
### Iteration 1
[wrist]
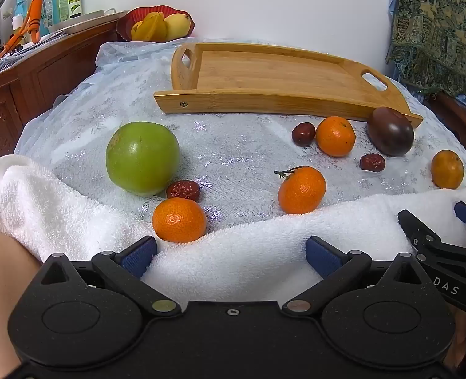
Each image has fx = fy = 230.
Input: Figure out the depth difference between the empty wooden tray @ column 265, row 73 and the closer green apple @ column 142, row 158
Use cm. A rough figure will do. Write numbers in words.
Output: eighteen centimetres

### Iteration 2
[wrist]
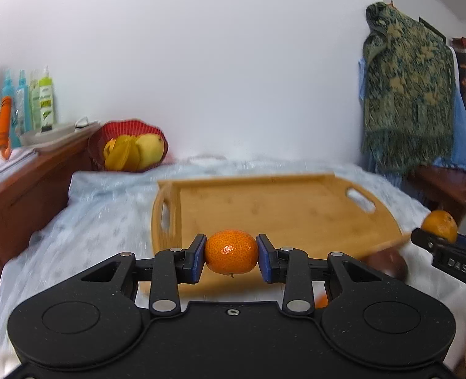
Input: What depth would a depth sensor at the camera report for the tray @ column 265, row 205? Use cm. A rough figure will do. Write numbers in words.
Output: thirty-nine centimetres
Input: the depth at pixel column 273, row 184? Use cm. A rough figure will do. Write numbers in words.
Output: forty-six centimetres

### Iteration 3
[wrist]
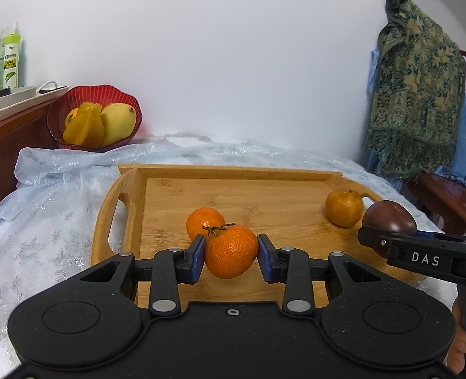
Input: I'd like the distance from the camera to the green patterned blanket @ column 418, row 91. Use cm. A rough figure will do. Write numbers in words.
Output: fifty-three centimetres

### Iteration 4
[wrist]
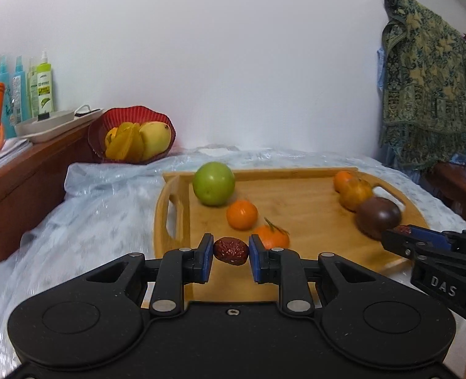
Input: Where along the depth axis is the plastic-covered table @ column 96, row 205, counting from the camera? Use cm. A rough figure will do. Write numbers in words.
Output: thirty-two centimetres
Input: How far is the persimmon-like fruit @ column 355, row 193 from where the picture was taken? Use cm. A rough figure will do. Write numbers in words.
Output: thirty centimetres
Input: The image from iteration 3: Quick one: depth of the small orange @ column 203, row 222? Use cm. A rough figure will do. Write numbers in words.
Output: twenty-one centimetres
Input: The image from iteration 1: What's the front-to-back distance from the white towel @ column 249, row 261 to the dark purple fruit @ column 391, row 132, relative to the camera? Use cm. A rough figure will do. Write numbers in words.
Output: eight centimetres
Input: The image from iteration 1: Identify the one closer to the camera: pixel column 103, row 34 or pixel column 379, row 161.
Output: pixel column 379, row 161
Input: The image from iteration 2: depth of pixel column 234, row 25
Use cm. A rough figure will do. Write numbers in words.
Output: fifty-eight centimetres
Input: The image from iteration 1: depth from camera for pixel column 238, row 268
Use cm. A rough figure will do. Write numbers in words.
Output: thirteen centimetres
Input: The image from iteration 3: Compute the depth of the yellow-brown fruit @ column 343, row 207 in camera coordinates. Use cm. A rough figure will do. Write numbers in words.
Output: twenty-six centimetres
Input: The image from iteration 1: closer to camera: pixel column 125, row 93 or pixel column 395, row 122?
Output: pixel column 395, row 122
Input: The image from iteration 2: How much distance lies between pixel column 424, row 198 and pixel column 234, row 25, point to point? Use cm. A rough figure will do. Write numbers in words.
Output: eighty-seven centimetres
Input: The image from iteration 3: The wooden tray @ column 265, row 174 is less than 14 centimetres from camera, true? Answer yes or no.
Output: no
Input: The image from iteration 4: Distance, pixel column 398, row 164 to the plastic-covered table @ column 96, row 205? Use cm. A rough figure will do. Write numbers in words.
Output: eighty centimetres
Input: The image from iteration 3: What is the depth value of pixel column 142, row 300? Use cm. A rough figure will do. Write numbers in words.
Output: fifteen centimetres
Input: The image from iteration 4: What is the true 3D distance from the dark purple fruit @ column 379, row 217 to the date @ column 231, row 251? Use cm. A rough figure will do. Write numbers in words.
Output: twenty-one centimetres
